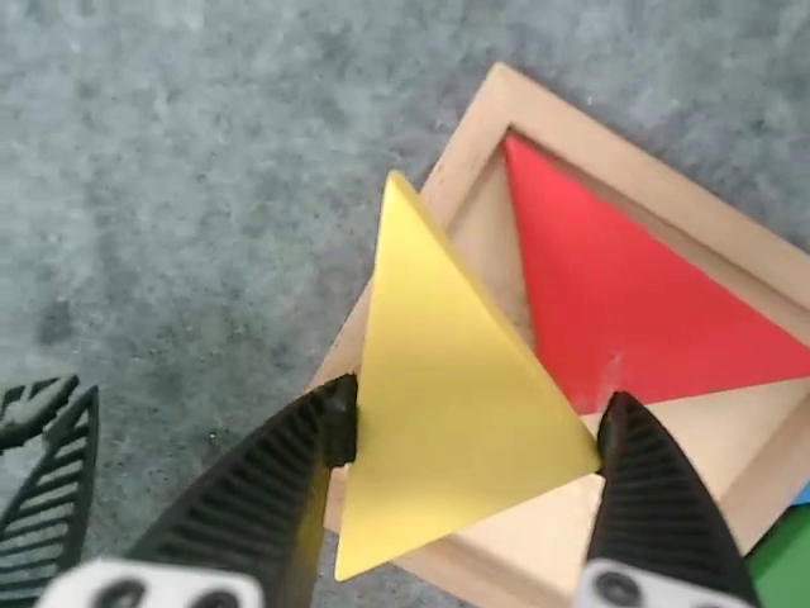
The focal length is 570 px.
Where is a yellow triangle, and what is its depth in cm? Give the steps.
Position in the image: (468, 431)
Endpoints: (360, 375), (565, 401)
Size in pixels = √((565 - 360)² + (401 - 375)²) = 207 px
True size ≈ 4.0 cm
Depth = focal length · true size / size in pixels = 570 · 4.0 / 207 = 11.0 cm
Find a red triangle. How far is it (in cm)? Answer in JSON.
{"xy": [628, 317], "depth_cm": 13.7}
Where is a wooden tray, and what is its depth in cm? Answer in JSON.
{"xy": [747, 436], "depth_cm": 14.8}
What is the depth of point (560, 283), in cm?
13.8
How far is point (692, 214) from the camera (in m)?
0.130
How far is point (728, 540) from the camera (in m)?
0.081
